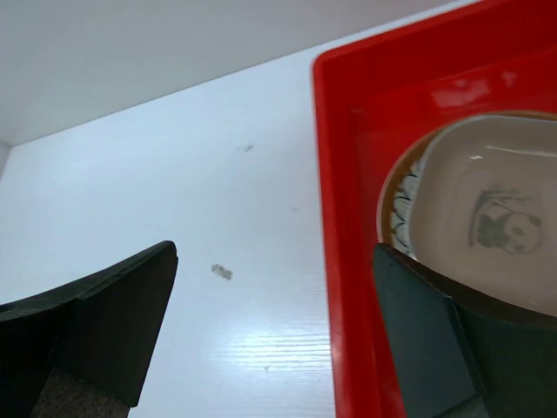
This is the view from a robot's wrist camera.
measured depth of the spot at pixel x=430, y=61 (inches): 14.2
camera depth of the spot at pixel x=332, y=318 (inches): 10.4
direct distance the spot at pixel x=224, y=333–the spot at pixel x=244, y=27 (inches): 15.4
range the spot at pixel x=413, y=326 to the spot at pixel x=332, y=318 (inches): 6.7
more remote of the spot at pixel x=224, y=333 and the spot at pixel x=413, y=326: spot at pixel x=224, y=333
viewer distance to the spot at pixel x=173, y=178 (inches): 19.5
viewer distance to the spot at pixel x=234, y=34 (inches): 18.4
